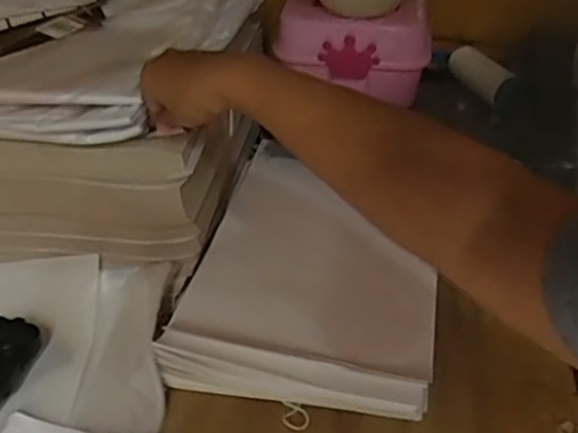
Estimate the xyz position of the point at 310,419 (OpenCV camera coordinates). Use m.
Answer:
(0.017, 0.160, 0.520)

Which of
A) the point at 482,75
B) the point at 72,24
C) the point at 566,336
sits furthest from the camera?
the point at 482,75

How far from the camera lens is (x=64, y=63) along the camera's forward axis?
1.849 ft

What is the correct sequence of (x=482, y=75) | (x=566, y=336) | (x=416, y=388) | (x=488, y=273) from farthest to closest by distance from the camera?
(x=482, y=75), (x=416, y=388), (x=488, y=273), (x=566, y=336)

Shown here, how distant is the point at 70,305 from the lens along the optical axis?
0.588m

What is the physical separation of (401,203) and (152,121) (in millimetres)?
254

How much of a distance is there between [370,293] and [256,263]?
0.115 m

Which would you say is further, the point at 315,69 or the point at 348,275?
the point at 315,69

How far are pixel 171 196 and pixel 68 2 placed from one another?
0.272m

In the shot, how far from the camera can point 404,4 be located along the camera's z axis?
29.41 inches

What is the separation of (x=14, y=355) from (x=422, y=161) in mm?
381

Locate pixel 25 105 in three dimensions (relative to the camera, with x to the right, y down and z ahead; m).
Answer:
(-0.206, -0.087, 0.519)

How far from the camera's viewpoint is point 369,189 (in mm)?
361

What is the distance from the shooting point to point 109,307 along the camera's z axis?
23.12 inches

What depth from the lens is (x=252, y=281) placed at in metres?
0.604

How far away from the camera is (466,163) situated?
331 mm

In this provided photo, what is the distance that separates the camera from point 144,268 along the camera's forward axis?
59.6 cm

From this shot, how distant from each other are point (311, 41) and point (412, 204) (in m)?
0.423

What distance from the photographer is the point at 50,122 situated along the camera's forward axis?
20.18 inches

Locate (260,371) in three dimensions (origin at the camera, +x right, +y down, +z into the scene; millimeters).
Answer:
(-22, 121, 517)

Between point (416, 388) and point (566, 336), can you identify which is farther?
point (416, 388)

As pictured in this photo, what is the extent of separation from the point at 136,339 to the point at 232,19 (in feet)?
1.092

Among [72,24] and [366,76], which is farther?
[366,76]
